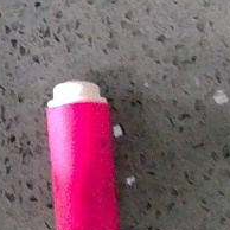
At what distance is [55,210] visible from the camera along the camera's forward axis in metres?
0.116

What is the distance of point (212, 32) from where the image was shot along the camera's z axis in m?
0.125

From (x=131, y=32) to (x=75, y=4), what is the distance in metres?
0.017

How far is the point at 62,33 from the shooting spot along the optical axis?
0.128 meters

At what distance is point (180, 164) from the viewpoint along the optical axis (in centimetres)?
12.3

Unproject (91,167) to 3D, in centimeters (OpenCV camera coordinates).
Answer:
(-0.5, 1.3, 11.2)

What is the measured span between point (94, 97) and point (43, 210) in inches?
1.35

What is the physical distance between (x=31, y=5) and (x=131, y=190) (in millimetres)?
57

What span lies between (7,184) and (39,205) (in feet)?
0.034

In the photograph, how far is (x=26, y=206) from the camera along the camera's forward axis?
0.126m

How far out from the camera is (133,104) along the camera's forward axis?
0.125 metres

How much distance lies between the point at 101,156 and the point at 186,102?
0.091 feet

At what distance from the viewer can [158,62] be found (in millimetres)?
125

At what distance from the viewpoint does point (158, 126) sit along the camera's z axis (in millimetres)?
124

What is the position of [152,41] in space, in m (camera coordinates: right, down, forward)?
(0.010, -0.019, 0.126)

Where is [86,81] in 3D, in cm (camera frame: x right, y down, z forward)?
(-0.7, -0.9, 12.6)

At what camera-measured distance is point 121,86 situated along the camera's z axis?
4.94 inches

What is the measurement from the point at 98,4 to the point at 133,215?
0.057 m
